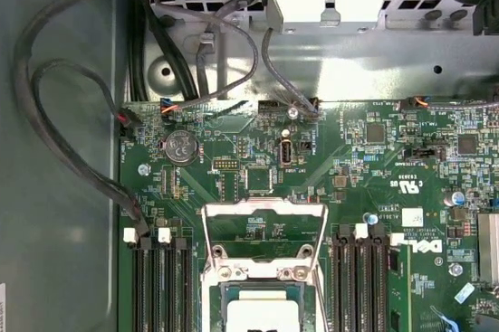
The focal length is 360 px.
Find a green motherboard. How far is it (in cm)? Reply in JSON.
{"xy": [405, 178], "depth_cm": 22.3}
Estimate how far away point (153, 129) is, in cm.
22.8
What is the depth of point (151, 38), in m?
0.248
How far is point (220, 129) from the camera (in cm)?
22.7
